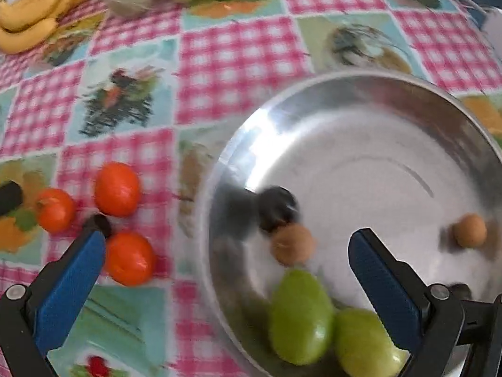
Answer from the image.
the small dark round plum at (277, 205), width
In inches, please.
Approximately 1 in

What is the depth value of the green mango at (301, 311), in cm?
Approximately 13 cm

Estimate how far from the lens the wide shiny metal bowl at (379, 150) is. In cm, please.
Approximately 20 cm

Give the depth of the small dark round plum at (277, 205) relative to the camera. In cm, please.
Approximately 17 cm

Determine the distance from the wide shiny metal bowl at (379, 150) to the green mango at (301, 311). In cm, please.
Approximately 13 cm

